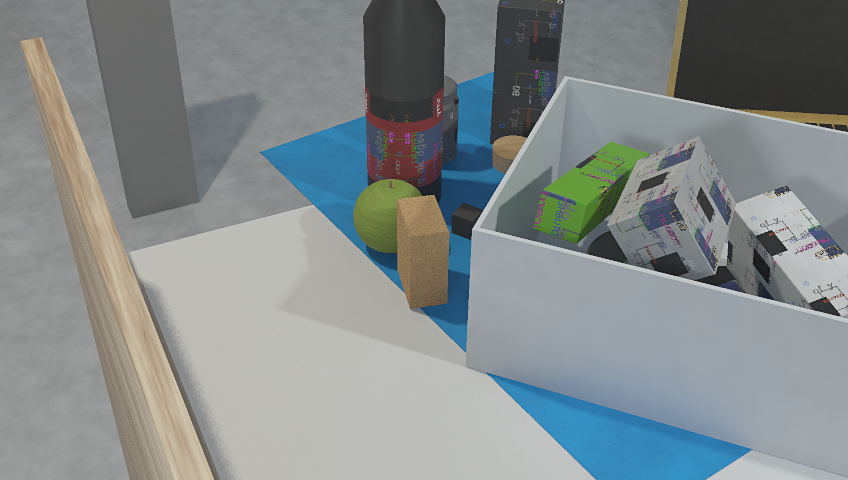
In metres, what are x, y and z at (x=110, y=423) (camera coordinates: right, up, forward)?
(-0.623, -0.365, 2.096)

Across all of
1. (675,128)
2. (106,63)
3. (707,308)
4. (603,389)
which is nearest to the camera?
(707,308)

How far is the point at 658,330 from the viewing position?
3.024 feet

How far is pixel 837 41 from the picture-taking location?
133.6cm

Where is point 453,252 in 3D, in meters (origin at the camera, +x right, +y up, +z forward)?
(0.033, -0.014, 1.182)

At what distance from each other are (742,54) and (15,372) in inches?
63.29

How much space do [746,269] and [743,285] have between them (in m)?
0.029

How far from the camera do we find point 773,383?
907 millimetres

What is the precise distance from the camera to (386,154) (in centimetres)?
118.5

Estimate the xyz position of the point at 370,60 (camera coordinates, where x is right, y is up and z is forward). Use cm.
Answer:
(-5.7, 19.2, 112.8)

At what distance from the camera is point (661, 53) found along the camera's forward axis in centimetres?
334.2

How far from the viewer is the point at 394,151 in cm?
117.9

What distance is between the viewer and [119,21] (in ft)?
7.616

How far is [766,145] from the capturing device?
3.632 ft

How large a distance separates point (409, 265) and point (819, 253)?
15.56 inches

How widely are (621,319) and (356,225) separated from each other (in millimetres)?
346

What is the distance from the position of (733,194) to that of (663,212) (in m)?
0.295

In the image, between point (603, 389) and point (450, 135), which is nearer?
point (603, 389)

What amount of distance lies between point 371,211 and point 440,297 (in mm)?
121

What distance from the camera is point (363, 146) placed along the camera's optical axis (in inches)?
53.21

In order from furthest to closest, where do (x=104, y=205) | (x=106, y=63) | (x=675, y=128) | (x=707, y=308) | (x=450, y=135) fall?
(x=106, y=63), (x=450, y=135), (x=675, y=128), (x=707, y=308), (x=104, y=205)

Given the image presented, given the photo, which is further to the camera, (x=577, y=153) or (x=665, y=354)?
(x=577, y=153)

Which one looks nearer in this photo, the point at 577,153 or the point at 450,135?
the point at 577,153
